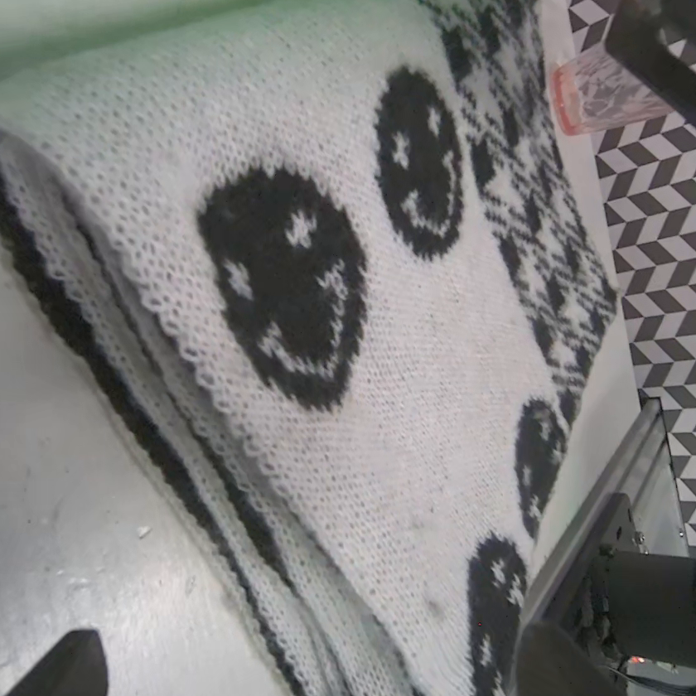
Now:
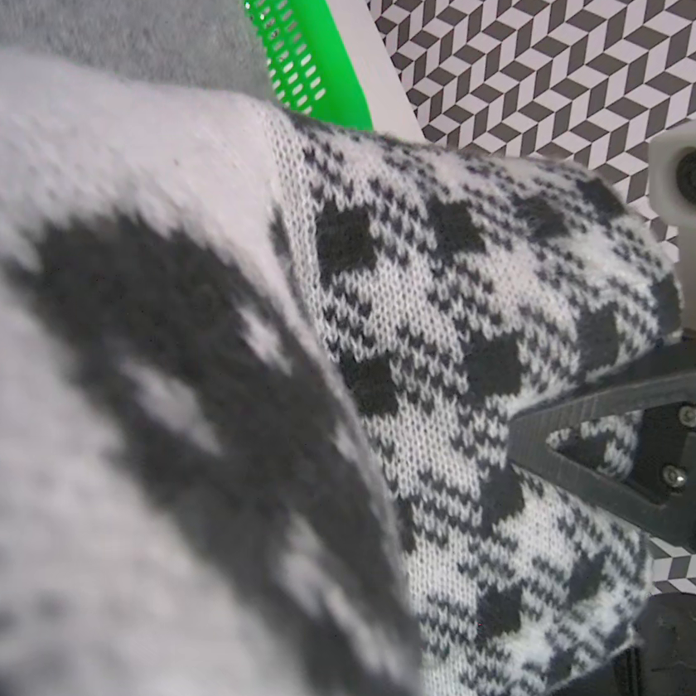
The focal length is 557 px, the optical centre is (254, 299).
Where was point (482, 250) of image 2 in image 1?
moved
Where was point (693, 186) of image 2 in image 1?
moved
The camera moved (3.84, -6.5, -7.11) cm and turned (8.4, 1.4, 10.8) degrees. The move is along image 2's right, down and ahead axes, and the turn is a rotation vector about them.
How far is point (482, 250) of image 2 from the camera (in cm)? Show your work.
Same point in image 1: it moved, so can't triangulate
Depth by eye: about 17.9 cm
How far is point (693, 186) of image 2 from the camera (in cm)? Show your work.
Same point in image 1: it moved, so can't triangulate
Depth by eye: about 19.0 cm
